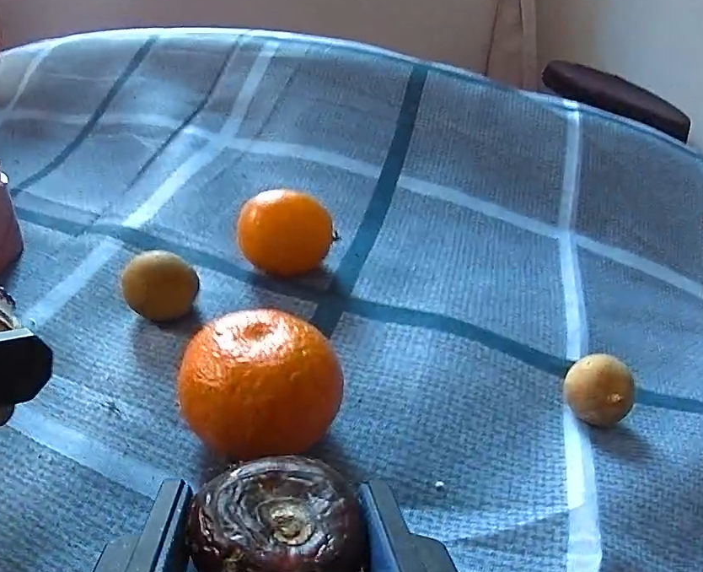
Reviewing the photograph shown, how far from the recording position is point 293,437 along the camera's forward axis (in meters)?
0.13

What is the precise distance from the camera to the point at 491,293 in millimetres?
225

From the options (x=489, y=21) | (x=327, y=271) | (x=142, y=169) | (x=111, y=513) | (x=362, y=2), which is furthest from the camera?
(x=489, y=21)

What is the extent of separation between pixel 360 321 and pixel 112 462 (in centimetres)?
10.7

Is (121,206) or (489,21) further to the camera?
(489,21)

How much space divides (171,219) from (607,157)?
0.25m

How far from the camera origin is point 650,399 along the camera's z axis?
0.18 meters

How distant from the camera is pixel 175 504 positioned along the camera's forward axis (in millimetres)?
97

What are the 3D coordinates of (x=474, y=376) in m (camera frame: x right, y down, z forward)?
(0.045, 0.031, 0.182)

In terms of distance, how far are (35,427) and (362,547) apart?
0.11 metres

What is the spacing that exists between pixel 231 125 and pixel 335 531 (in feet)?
0.88

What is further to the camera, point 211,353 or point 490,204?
point 490,204

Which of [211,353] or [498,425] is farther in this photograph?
[498,425]

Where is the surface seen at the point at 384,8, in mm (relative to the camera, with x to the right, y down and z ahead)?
(145, -956, 1597)

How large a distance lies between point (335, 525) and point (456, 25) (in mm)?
2150

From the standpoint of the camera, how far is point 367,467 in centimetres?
14.8

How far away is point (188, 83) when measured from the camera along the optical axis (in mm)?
328

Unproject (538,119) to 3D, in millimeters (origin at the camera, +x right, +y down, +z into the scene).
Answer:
(119, -106, 300)

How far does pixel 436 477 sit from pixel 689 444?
0.11 metres

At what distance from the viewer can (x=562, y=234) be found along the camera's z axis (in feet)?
0.89

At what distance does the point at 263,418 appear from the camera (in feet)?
0.42

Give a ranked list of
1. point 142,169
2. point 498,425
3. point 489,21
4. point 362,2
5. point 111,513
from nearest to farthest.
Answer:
point 111,513
point 498,425
point 142,169
point 362,2
point 489,21

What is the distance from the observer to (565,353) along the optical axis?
0.651 ft
